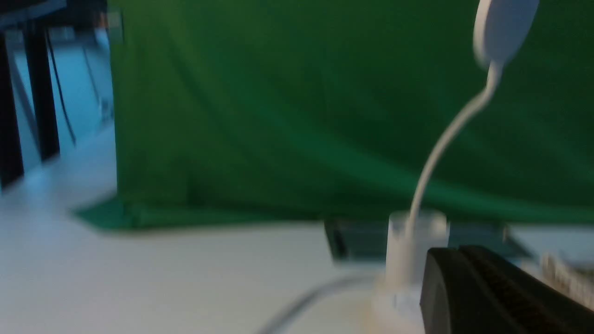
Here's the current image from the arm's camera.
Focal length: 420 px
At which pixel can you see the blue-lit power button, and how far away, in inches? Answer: I don't see a blue-lit power button.
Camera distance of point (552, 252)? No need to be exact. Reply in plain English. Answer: The depth is 22 in.
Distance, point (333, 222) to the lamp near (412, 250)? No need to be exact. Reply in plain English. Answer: The distance is about 8 in.
